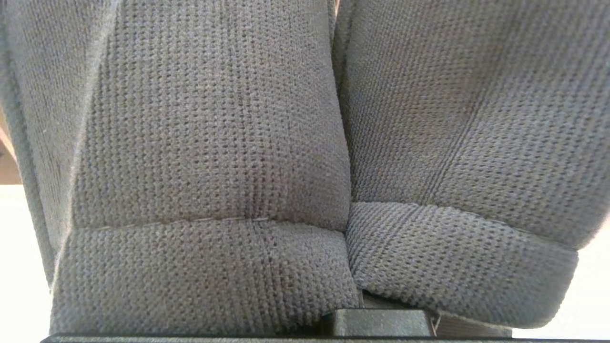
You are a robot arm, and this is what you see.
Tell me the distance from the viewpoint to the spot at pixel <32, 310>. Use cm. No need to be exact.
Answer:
70cm
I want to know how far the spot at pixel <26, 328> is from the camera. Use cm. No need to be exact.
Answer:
67cm
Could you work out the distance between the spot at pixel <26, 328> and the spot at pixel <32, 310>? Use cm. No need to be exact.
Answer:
4cm
